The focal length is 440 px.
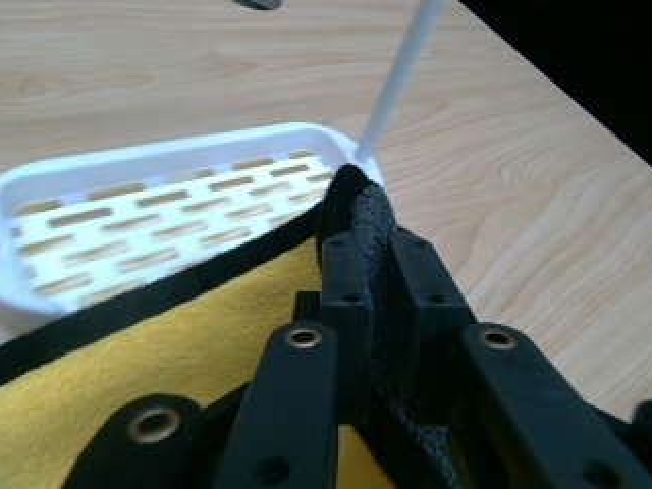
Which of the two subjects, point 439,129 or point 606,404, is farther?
point 439,129

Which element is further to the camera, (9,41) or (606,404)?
(9,41)

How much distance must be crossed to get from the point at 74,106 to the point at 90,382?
0.168 metres

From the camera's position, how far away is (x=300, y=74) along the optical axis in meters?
0.297

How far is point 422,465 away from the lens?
8.3 centimetres

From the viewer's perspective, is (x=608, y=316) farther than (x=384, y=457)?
Yes

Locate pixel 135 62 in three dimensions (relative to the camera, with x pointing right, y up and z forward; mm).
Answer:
(-109, 105, 254)

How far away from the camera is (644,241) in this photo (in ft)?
0.994

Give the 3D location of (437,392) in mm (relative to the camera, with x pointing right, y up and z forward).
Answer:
(20, -26, 78)

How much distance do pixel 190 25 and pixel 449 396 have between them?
298 mm

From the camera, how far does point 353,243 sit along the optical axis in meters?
0.098

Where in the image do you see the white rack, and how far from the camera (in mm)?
(151, 204), 183 mm

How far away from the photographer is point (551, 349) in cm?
21.8

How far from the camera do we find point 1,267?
136 mm

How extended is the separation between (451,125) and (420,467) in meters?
0.274

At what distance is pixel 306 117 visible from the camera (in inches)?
10.65

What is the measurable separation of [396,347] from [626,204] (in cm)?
32.0

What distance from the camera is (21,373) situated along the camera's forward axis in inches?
4.01
